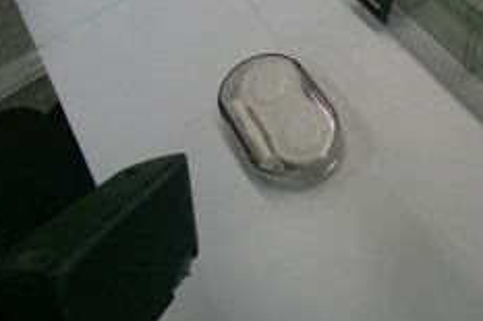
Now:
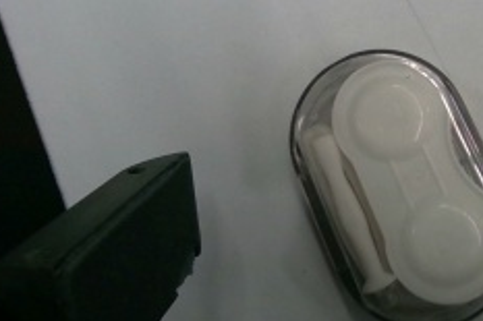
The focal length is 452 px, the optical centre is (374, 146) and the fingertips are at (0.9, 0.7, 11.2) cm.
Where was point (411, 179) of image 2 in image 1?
[282, 109]
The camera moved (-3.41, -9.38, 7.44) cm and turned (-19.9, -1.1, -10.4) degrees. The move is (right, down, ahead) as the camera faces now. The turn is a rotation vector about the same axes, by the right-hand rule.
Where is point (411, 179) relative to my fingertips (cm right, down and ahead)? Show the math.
In image 1: (282, 109)
Lens distortion: small
Corrected for the turn = (282, 109) rotated by (19.9, 1.1, 10.4) degrees = (306, -77)
Disparity in y = -77 - 179 = -256 px
Pixels from centre = -77 - 146 = -223 px
Depth = (focal length · move down - pixels from centre · move ahead) / disparity = (452 · (-9.38) - (-223) · 7.44) / (-256) = (-4239.76 - (-1659.12)) / (-256) = -2580.64 / (-256) = 10.1 cm
Right of the camera = (x - centre x) · depth / focal length = (411 - 374) · 10.1 / 452 = 0.8 cm
Down from the camera = (y - centre y) · depth / focal length = (179 - 146) · 10.1 / 452 = 0.7 cm
From the fingertips = (right, down, depth) - fingertips = (0.8, 0.7, 10.1) - (0.9, 0.7, 11.2) = (-0.1, 0.0, -1.1) cm
Is that point where the fingertips would close? yes
